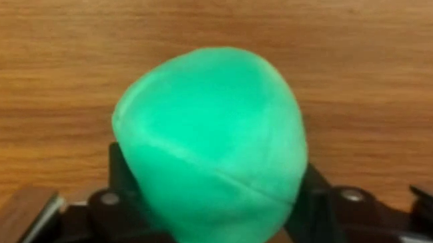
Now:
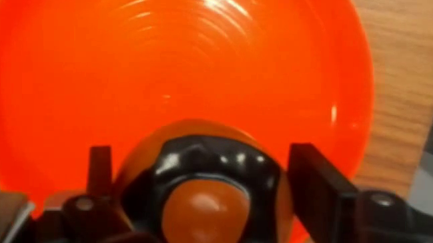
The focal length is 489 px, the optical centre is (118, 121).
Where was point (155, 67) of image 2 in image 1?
out of view
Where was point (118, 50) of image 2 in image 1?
out of view
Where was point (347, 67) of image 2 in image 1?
out of view
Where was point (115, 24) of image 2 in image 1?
out of view
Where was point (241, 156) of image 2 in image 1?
moved
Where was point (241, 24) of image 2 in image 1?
out of view
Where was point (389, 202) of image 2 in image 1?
on the gripper
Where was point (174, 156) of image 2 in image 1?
moved
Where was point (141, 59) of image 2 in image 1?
out of view
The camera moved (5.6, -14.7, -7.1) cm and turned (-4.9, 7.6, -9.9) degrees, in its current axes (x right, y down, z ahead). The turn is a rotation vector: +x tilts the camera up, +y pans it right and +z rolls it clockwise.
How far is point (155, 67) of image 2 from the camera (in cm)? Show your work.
In image 1: out of view, so can't triangulate
Depth ≈ 24.7 cm
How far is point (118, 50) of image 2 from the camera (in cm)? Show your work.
In image 1: out of view, so can't triangulate
Depth ≈ 24.7 cm
